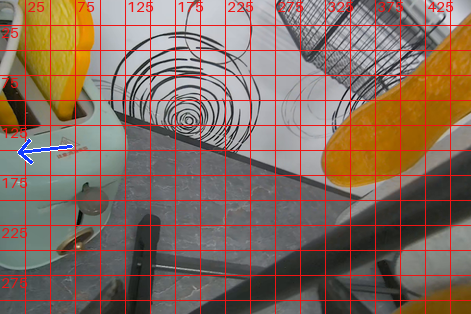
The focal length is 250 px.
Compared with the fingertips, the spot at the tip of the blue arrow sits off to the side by 6.2 inches left.
